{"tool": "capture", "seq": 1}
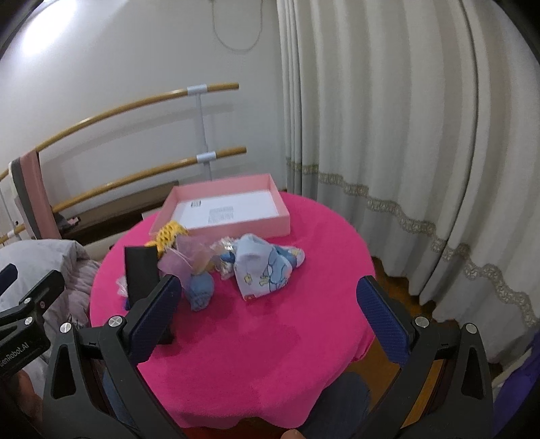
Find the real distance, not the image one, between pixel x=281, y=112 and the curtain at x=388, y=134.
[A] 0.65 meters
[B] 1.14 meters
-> B
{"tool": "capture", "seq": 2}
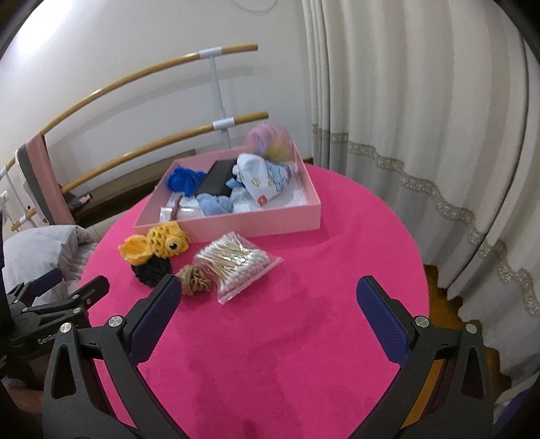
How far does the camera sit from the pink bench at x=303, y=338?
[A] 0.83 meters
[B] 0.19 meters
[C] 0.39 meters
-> B
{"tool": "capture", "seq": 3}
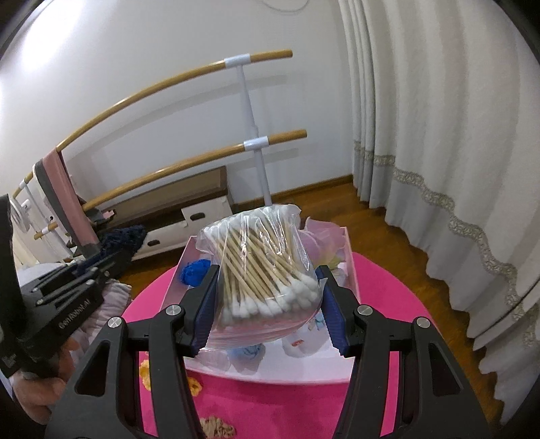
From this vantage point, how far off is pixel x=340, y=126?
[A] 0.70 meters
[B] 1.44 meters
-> B
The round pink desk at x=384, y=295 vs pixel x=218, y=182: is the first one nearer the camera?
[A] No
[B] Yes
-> B
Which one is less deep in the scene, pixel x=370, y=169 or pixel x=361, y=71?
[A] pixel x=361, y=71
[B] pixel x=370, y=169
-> A
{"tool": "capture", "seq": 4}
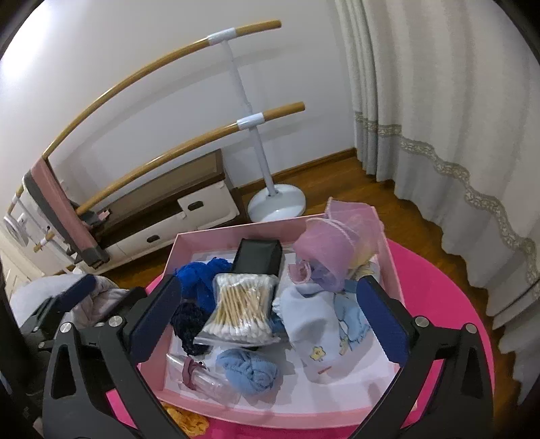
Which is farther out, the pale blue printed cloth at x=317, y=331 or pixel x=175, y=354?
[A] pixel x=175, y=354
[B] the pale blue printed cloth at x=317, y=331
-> A
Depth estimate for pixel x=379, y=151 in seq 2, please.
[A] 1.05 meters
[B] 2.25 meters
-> A
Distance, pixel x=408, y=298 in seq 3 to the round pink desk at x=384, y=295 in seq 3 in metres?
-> 0.04 meters.
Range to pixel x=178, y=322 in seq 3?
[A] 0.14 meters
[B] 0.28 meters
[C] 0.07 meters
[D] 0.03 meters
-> C
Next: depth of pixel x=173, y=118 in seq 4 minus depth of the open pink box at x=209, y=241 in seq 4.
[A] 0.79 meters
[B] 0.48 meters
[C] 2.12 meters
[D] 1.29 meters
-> A
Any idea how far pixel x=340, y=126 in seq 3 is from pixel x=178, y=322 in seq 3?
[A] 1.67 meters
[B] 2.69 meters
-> A
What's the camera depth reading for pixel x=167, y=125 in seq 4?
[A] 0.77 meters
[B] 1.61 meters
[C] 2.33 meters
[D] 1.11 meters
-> D
